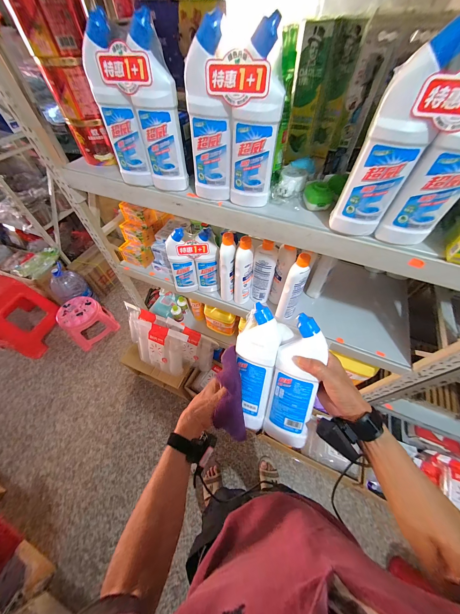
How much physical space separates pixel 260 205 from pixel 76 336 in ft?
5.384

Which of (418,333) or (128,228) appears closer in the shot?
(128,228)

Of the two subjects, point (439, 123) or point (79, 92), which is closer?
point (439, 123)

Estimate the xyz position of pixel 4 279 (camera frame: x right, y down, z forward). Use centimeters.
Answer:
(-158.3, -19.4, 148.9)

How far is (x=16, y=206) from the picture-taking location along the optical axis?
137.5 centimetres

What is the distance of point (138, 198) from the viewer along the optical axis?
0.536 metres

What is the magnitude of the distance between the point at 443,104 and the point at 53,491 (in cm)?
192.2

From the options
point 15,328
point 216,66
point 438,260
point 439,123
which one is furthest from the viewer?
point 15,328

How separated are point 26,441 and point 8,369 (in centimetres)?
60.0

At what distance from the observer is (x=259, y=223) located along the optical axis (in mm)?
458

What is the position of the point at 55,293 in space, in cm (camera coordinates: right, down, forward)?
(-144.6, -11.4, 175.9)

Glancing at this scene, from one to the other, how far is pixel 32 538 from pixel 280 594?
1.523 m

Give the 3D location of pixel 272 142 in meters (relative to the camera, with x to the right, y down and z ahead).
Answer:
(0.074, -0.286, 0.370)

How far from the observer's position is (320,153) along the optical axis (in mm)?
590

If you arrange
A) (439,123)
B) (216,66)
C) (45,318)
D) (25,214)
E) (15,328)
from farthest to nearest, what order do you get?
1. (45,318)
2. (15,328)
3. (25,214)
4. (216,66)
5. (439,123)

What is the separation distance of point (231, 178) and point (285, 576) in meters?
0.586

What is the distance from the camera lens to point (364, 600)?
0.181 meters

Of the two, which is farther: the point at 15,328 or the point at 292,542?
the point at 15,328

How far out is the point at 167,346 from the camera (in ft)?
3.635

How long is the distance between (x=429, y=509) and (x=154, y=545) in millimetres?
386

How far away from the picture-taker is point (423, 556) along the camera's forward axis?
0.935 feet

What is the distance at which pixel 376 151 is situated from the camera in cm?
30.6

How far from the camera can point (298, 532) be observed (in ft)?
0.918
